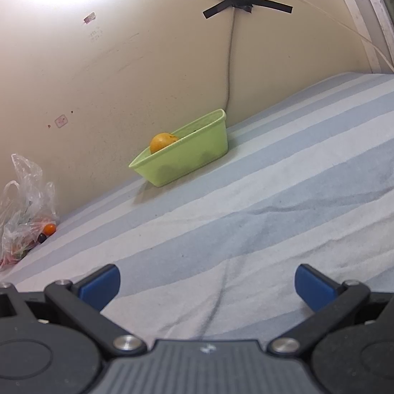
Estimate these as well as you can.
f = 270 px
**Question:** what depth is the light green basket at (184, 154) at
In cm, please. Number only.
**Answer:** 39.5

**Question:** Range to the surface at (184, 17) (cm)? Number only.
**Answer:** 48.5

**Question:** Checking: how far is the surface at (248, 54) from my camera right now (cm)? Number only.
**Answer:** 52.4

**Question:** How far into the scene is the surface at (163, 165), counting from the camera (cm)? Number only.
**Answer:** 40.3

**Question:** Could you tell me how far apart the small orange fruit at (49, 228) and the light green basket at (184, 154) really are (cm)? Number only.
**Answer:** 43.0

